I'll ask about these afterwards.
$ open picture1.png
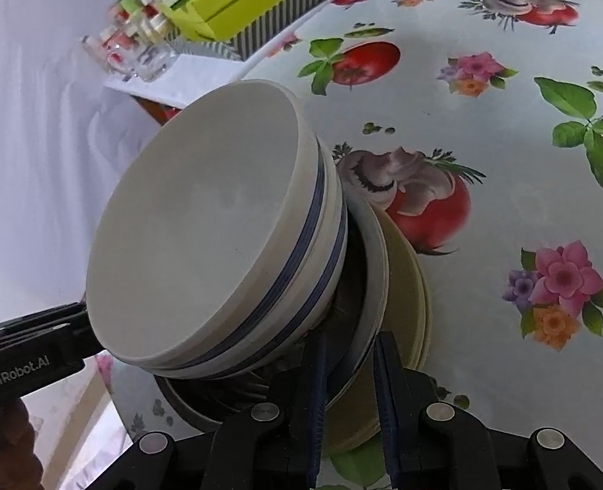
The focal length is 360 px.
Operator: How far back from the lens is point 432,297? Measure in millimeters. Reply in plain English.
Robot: The image puts point 432,297 at a depth of 172 millimetres.
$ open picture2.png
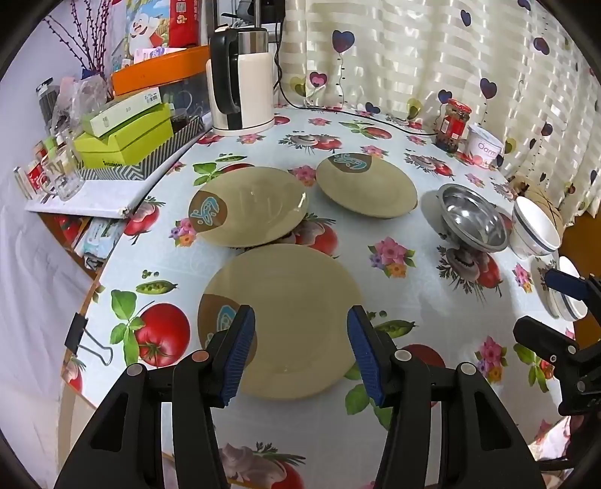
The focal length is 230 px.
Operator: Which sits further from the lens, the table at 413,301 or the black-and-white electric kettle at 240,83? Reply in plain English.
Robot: Of the black-and-white electric kettle at 240,83 and the table at 413,301, the one with the larger depth is the black-and-white electric kettle.
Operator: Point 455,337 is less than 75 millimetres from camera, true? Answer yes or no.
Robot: No.
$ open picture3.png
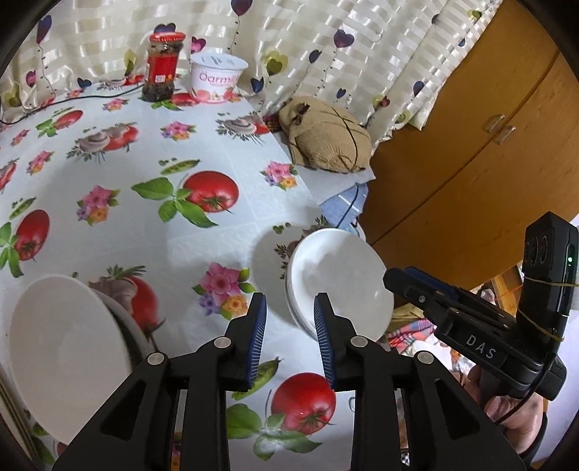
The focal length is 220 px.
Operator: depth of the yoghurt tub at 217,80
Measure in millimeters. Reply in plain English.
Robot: From where the picture was taken, the yoghurt tub at 217,80 is about 300 millimetres away.
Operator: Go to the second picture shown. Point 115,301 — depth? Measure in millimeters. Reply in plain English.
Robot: Along the camera's viewing axis, point 115,301 is 199 millimetres out.
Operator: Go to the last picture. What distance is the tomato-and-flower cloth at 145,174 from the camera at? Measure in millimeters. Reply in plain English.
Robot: The estimated depth of the tomato-and-flower cloth at 145,174 from the camera is 219 millimetres.
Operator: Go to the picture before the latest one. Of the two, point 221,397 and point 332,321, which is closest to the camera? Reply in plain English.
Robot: Between point 221,397 and point 332,321, the one closer to the camera is point 221,397.
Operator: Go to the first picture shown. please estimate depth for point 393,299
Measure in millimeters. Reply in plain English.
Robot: The distance from the camera to point 393,299 is 150 millimetres.
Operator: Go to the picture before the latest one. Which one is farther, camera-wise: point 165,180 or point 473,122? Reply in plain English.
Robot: Comparing how far point 165,180 and point 473,122 are from the camera, the farther is point 473,122.
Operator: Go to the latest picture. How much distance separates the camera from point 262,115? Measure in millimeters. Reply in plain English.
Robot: From where the picture was taken, point 262,115 is about 573 millimetres away.
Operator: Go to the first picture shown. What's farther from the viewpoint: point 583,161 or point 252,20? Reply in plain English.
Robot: Of point 583,161 and point 252,20, the one farther from the camera is point 252,20.
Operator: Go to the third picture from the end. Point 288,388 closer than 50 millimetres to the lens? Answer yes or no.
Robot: No.
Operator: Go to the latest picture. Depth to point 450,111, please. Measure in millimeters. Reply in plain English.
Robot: Looking through the camera, point 450,111 is about 529 millimetres away.
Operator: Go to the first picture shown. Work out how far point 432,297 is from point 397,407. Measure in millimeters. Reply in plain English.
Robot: The actual distance between point 432,297 and point 397,407 is close to 106 millimetres.
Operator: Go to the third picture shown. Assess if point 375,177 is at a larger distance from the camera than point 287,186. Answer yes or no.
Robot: Yes.
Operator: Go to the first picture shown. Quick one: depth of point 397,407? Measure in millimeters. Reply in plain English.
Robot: The estimated depth of point 397,407 from the camera is 76 millimetres.
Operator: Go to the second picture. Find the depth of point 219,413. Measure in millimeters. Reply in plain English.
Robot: The range from the camera to point 219,413 is 146 millimetres.
